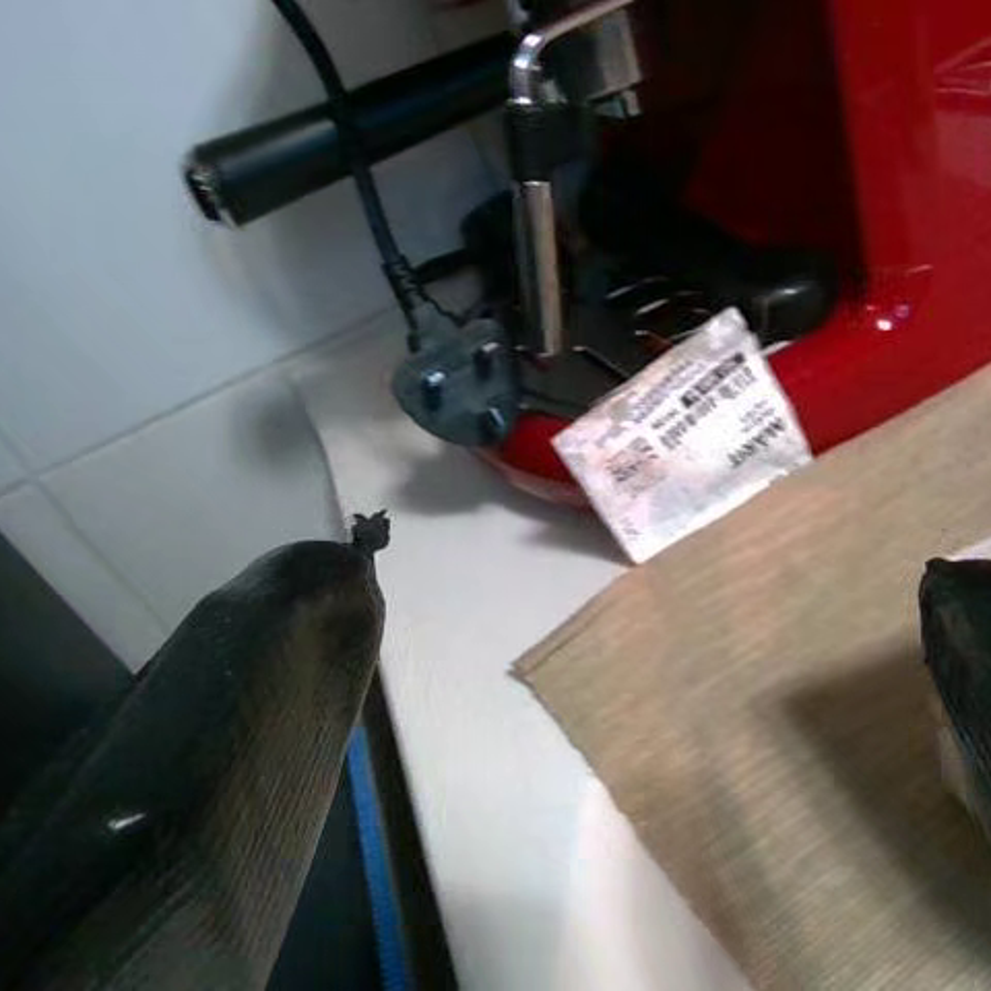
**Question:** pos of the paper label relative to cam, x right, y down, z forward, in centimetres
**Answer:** (3.5, -2.1, 26.4)

